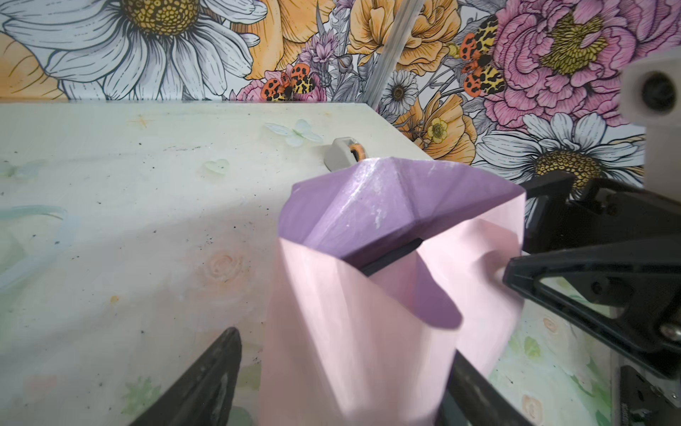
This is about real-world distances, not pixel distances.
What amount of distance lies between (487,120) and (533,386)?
1.713 ft

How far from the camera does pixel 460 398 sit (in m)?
0.071

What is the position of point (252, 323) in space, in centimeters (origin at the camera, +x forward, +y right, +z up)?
(22.9, -7.6, -10.6)

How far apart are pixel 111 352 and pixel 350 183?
22.0 centimetres

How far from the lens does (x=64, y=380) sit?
0.165 m

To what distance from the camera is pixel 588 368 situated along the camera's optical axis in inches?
13.02

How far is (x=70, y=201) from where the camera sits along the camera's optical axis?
0.248 meters

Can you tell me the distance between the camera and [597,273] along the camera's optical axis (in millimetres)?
140

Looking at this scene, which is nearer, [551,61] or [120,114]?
[120,114]

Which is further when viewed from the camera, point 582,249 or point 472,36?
point 472,36

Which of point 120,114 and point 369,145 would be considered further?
point 369,145

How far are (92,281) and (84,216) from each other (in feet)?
0.247

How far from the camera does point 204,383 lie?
0.219ft

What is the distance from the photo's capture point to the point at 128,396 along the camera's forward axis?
0.170 m

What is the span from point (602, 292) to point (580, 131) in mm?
521

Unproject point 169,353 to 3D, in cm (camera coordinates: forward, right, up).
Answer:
(19.3, -13.1, -11.2)

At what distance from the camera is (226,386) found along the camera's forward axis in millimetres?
82

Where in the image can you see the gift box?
[390,258]
